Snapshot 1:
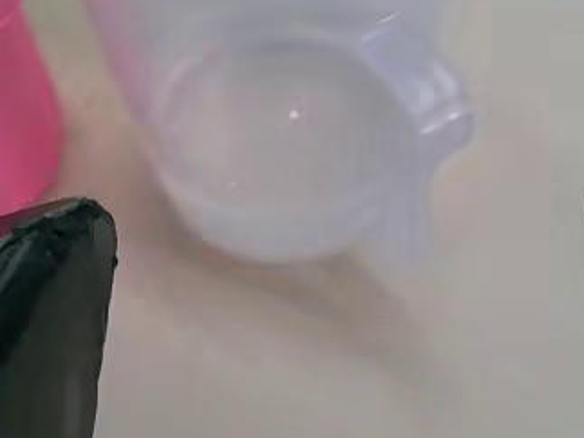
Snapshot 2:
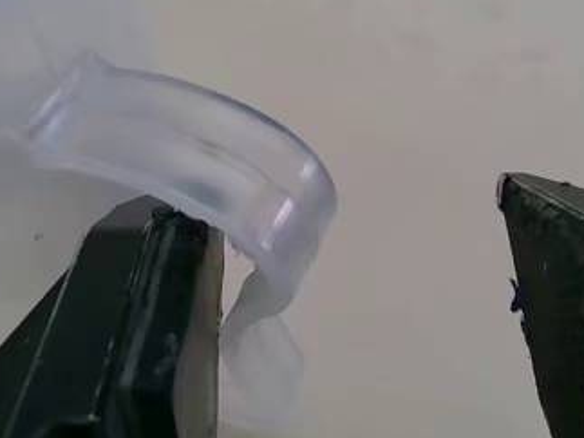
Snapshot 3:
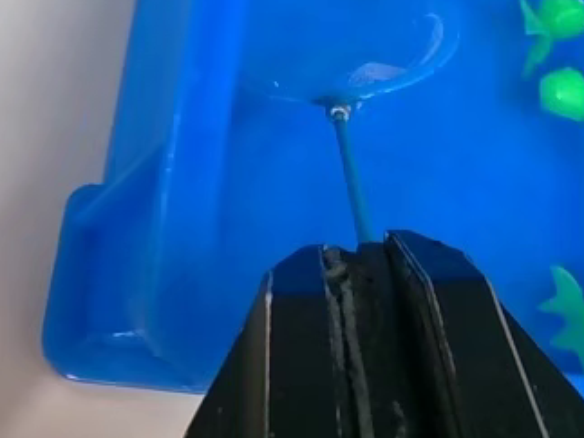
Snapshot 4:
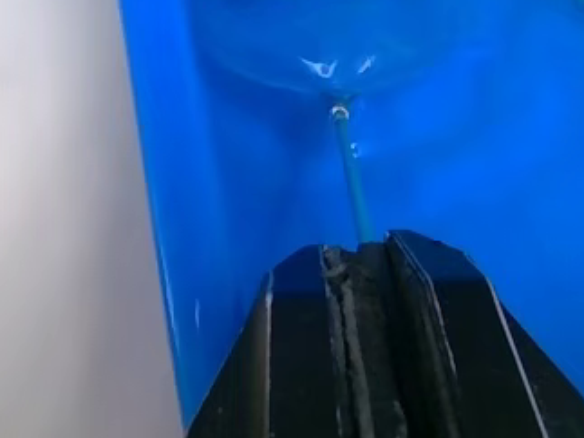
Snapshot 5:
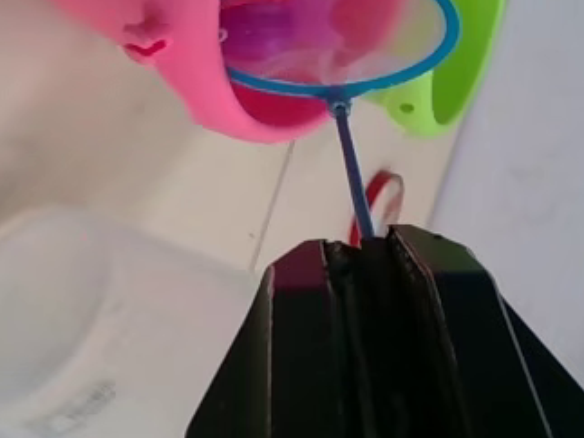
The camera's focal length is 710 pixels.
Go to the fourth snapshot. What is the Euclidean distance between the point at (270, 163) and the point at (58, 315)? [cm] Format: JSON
{"estimate_cm": 6.3}
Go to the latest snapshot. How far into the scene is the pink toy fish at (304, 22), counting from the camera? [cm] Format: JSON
{"estimate_cm": 22.2}
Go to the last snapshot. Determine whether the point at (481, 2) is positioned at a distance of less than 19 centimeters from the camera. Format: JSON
{"estimate": false}
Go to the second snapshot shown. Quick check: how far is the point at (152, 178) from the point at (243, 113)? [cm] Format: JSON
{"estimate_cm": 1.4}
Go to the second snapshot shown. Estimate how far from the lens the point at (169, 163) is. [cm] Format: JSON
{"estimate_cm": 7.8}
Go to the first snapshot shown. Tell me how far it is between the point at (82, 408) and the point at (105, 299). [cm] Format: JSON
{"estimate_cm": 1.8}
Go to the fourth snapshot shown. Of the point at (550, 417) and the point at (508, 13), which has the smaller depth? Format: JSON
{"estimate": "point at (550, 417)"}
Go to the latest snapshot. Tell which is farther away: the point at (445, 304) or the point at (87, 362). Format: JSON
{"estimate": "point at (87, 362)"}
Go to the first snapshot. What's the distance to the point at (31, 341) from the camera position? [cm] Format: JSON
{"estimate_cm": 6.6}
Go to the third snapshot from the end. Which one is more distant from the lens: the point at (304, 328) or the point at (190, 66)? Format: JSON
{"estimate": "point at (190, 66)"}
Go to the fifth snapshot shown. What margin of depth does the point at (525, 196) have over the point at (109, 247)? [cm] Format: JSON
{"estimate_cm": 53.1}
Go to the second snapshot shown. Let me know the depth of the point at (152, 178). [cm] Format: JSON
{"estimate_cm": 7.7}
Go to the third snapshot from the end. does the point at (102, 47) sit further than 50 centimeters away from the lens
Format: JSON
{"estimate": false}
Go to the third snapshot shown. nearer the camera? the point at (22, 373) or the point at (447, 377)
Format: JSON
{"estimate": "point at (447, 377)"}
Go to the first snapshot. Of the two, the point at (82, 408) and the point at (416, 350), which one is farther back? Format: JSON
{"estimate": "point at (416, 350)"}
